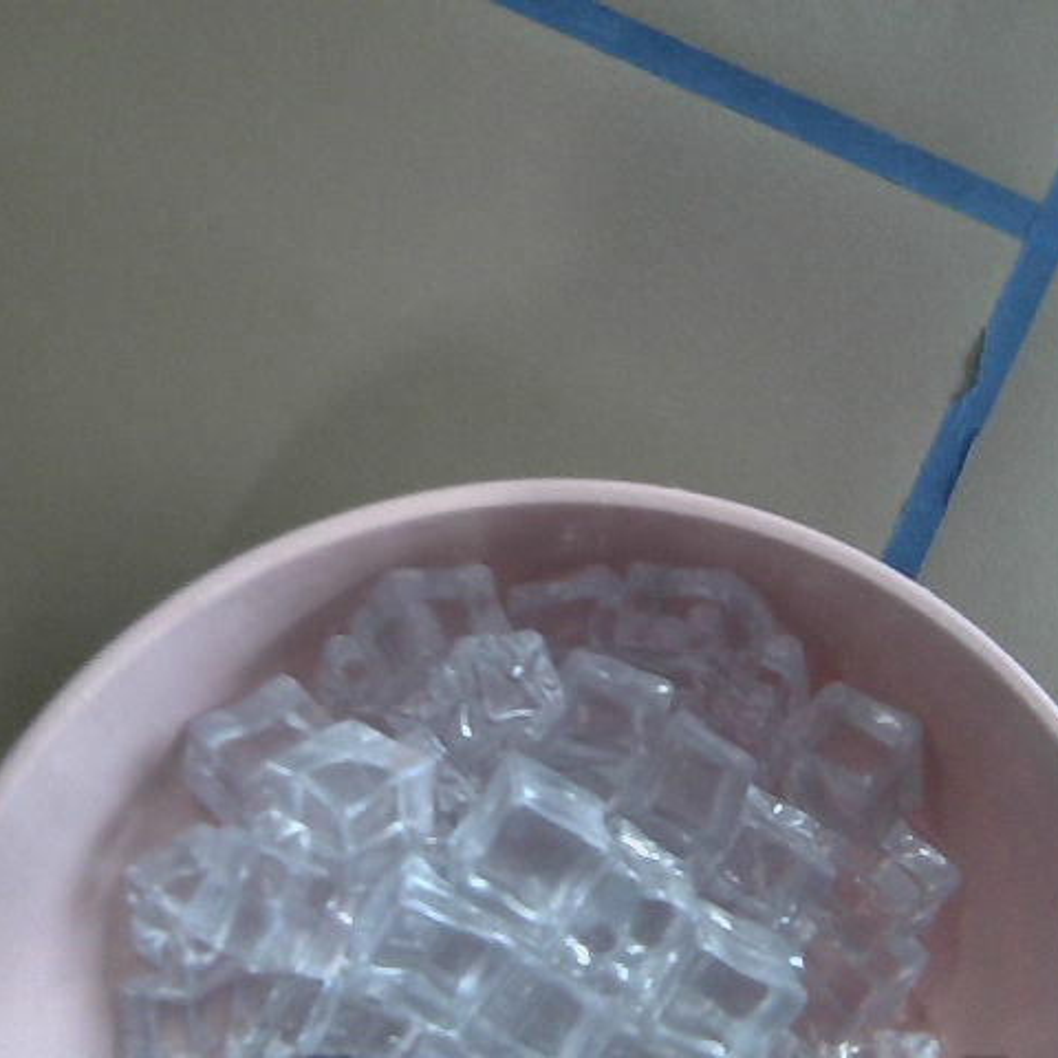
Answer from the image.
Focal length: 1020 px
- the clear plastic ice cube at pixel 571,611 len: 2 cm.
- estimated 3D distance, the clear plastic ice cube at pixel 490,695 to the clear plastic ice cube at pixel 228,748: 5 cm.
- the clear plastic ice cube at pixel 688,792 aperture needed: 2 cm.
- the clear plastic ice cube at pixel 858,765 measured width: 3 cm.
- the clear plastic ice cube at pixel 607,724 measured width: 2 cm.
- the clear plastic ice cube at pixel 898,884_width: 3 cm.
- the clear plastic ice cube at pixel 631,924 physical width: 2 cm.
